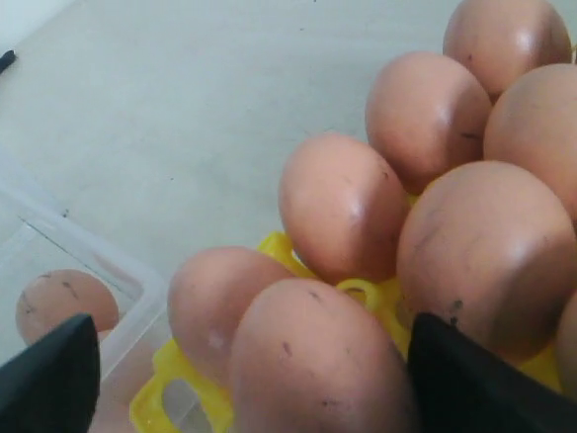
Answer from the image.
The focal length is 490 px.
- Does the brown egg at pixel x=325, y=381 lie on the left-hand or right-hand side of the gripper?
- right
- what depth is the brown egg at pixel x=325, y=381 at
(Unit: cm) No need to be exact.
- 9 centimetres
